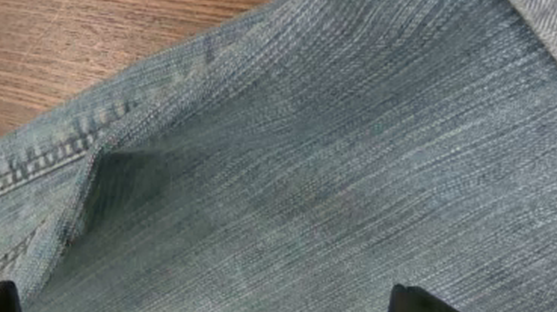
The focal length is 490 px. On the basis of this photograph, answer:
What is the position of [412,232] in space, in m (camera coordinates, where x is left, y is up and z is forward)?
(-0.035, -0.020, 0.138)

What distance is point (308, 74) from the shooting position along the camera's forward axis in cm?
13.3

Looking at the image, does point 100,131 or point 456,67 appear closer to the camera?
point 456,67

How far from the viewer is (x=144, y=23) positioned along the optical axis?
0.491 ft

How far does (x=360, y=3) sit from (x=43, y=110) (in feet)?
0.36

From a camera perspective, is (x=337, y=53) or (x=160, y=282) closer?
(x=337, y=53)

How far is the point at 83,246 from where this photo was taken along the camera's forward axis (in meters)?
0.16

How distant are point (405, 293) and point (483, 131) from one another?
5.6 cm

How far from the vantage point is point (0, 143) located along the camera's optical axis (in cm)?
16.3

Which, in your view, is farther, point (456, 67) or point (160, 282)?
point (160, 282)

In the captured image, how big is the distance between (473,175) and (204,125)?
7.4 cm

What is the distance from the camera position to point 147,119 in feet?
0.47

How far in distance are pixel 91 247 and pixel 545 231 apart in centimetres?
13.0

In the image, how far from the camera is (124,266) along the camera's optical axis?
15.5 cm

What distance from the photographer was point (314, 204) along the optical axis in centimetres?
14.3

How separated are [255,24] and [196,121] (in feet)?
0.11

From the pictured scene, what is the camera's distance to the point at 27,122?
160mm

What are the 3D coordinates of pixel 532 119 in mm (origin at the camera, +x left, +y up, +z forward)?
(-62, 9, 130)

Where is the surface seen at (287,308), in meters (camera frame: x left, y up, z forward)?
(-0.002, -0.044, 0.146)

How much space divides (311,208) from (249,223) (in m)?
0.02

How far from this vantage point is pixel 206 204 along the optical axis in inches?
5.88
